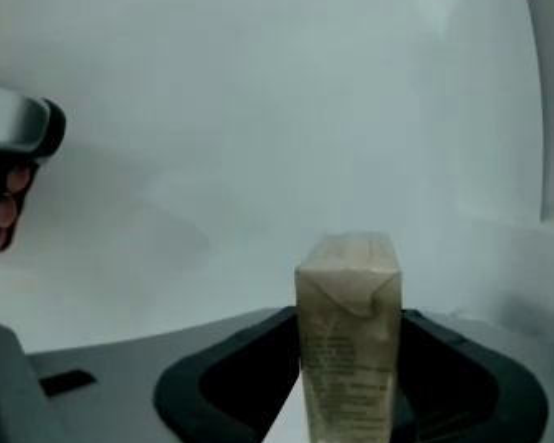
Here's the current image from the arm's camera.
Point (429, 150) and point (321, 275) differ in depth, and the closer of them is point (321, 275).
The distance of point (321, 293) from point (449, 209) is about 15.3 inches.
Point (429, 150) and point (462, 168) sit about 3.2 inches from each other.
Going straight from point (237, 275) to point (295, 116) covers 6.9 inches.
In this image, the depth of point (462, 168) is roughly 12.9 inches.
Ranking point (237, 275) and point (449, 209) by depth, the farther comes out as point (449, 209).
